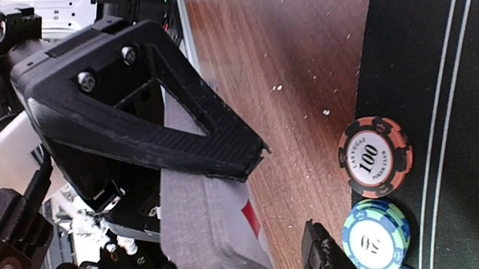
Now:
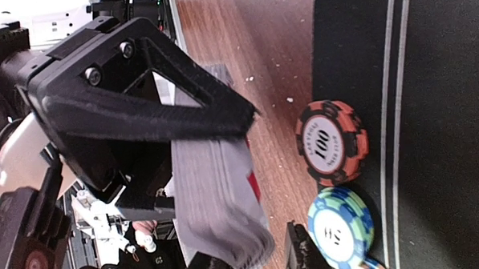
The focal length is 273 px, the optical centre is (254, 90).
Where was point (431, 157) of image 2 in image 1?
[473, 172]
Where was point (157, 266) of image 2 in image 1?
[138, 267]
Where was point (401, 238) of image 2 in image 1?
[437, 245]
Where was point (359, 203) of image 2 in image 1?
[398, 214]
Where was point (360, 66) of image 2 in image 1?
[411, 87]
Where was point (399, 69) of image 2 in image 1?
[450, 93]
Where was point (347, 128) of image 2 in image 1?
[398, 144]
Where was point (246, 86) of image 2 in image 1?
[272, 94]
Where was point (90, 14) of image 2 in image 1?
[94, 5]
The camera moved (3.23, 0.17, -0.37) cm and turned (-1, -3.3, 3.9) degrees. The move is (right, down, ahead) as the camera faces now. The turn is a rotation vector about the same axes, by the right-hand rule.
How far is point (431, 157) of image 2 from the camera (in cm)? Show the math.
Match in image 1: (473, 172)
Lens distortion: too large to triangulate
Estimated depth ≈ 8.1 cm
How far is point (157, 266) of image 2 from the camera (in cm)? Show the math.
Match in image 1: (138, 267)
Lens distortion: too large to triangulate
Estimated depth ≈ 92.1 cm
